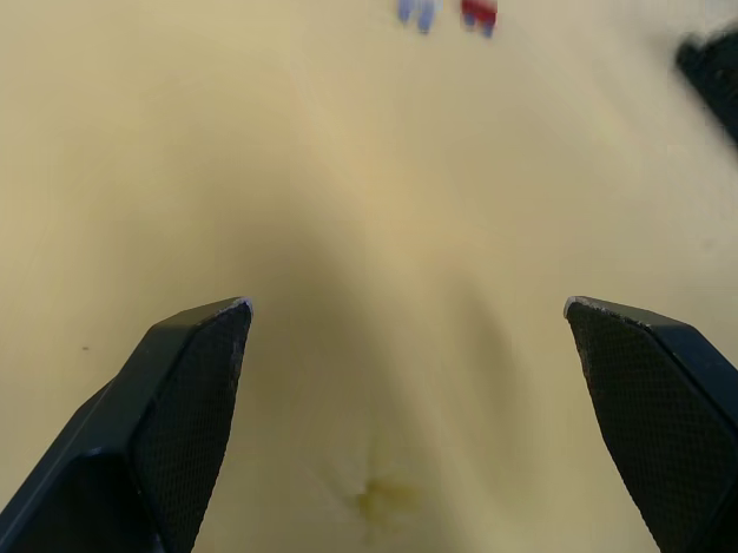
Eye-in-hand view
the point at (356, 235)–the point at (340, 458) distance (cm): 6.4
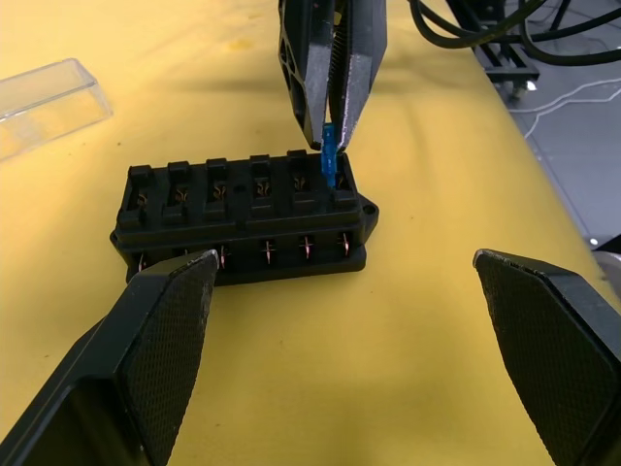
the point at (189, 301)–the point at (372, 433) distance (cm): 6.4
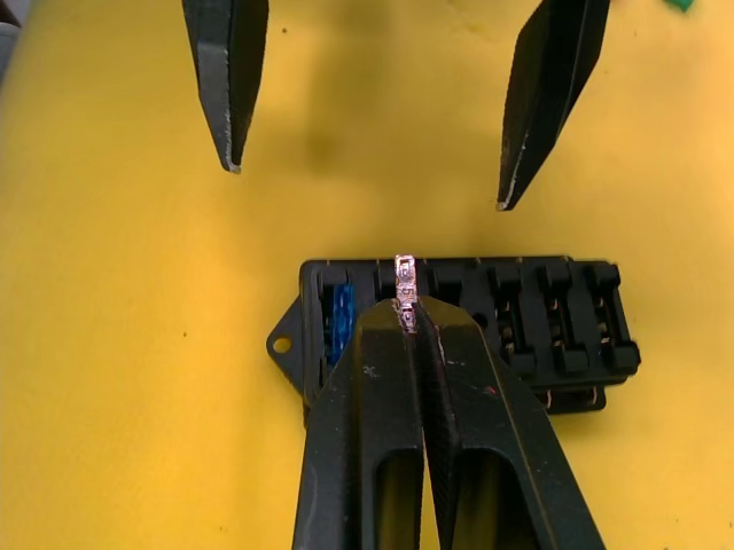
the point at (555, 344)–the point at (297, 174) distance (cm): 10.0
